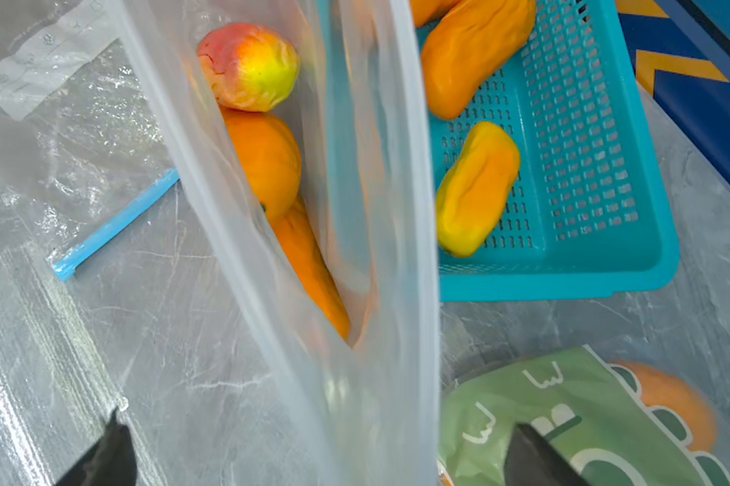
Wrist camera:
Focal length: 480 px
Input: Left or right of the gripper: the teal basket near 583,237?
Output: right
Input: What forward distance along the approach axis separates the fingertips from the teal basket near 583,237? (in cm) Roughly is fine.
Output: around 28 cm
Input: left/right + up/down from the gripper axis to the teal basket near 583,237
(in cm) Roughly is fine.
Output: right: 22 cm, down: 13 cm
